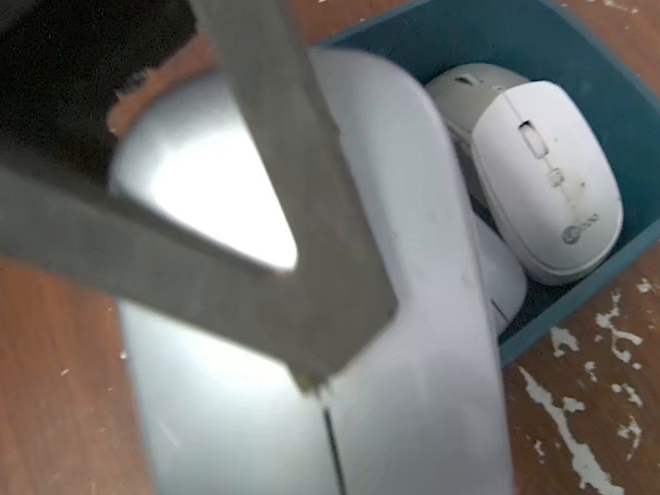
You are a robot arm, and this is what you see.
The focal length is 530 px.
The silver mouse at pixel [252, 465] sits 7.8 cm from the camera.
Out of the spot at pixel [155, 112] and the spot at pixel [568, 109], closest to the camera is the spot at pixel [155, 112].
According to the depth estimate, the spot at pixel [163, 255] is 6.8 cm from the camera.
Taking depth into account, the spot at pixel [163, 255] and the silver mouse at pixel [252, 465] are 3.0 cm apart.
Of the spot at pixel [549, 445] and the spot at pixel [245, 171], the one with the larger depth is the spot at pixel [549, 445].
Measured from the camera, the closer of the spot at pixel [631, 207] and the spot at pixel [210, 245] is the spot at pixel [210, 245].
